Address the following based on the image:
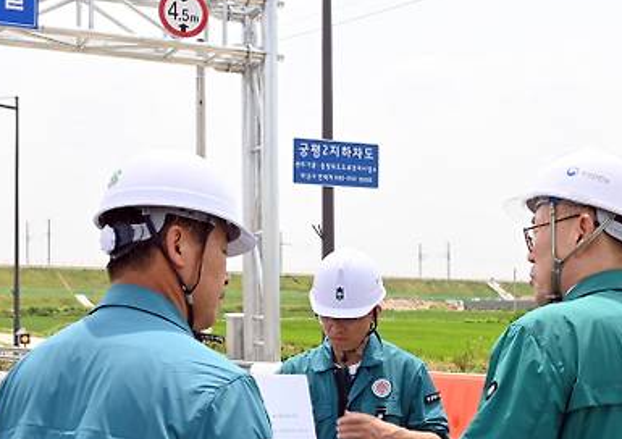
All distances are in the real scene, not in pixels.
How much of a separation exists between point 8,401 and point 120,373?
0.35m

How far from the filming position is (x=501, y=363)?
7.15 ft

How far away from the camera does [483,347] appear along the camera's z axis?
1140 inches

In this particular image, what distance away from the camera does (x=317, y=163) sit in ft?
49.1

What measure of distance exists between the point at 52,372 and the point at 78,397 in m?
0.10

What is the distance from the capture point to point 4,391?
1910 mm

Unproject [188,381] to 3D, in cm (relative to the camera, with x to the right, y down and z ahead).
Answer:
(-22, 29, 164)

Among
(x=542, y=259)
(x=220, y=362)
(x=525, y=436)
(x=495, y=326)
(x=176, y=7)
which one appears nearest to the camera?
(x=220, y=362)

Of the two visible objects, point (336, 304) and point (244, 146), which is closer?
point (336, 304)

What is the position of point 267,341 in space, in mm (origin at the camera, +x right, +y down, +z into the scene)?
(-760, 2128, 16058)

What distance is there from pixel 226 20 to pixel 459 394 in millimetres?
8024

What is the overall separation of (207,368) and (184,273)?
303mm

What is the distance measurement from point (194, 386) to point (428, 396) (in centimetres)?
196

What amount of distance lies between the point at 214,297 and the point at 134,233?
0.22m

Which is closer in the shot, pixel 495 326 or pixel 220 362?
pixel 220 362

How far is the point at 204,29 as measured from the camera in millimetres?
15054

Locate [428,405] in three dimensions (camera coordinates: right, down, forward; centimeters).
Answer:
(43, 69, 342)

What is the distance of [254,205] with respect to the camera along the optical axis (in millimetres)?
16280

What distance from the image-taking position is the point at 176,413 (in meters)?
1.61

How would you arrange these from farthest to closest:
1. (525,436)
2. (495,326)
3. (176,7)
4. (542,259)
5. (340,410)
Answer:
(495,326), (176,7), (340,410), (542,259), (525,436)

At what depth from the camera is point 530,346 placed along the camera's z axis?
6.98 feet

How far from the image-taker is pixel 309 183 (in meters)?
14.8

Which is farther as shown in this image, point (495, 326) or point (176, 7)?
point (495, 326)
